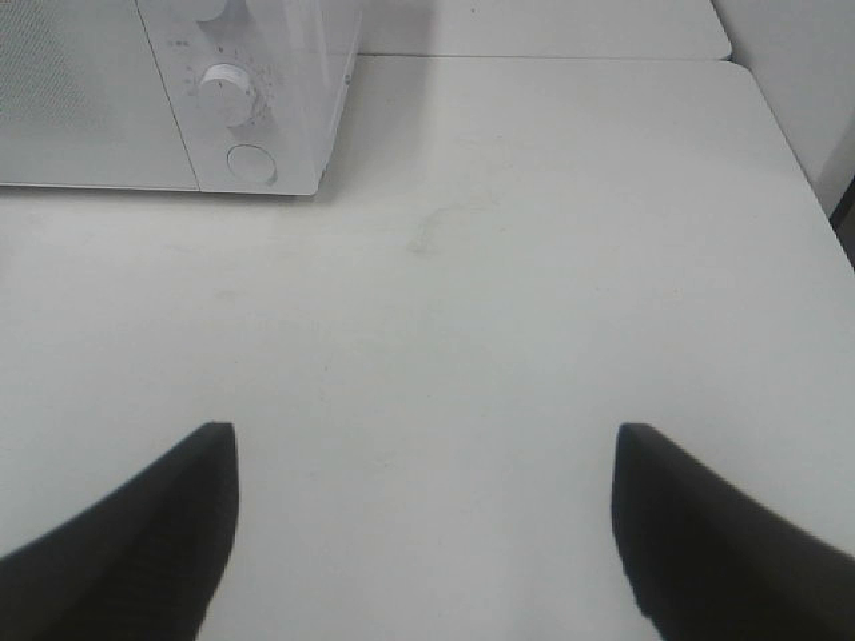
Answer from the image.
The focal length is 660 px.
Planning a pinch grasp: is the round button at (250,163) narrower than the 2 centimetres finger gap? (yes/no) No.
